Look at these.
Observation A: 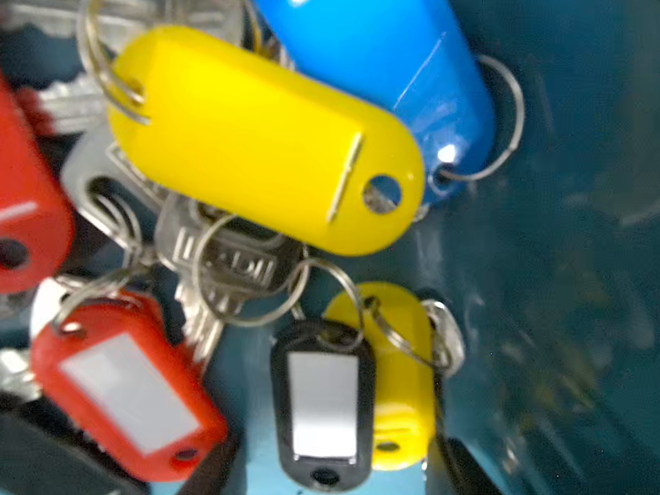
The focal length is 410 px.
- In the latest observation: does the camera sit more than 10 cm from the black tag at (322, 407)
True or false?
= false
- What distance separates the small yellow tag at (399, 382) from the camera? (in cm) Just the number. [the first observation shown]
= 8.1
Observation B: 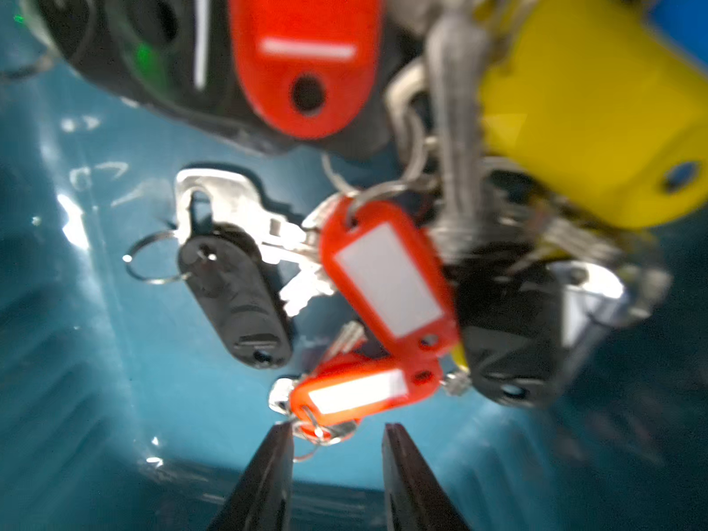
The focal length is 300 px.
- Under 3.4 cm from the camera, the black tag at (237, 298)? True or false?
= false
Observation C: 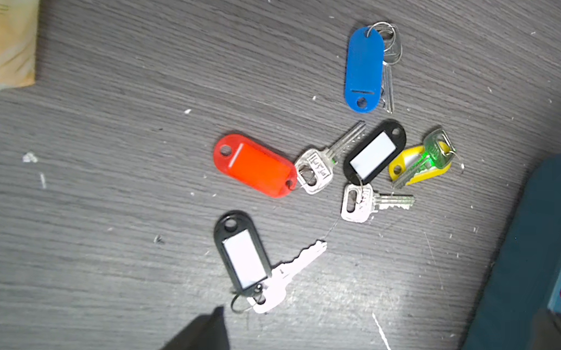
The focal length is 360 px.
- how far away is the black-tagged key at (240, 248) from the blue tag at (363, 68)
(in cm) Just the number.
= 12.3
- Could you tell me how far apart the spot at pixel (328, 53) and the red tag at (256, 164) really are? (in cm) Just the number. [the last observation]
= 7.5
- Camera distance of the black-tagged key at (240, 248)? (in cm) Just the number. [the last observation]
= 22.5
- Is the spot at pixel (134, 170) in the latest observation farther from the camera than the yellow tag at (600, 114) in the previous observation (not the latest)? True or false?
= true
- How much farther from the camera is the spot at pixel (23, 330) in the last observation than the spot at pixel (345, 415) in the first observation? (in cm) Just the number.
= 14.1
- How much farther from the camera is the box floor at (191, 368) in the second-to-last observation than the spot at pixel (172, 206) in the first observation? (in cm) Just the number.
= 3.8
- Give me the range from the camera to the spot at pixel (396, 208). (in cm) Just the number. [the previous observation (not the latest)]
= 6.2
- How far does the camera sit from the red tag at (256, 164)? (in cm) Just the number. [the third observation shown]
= 21.7
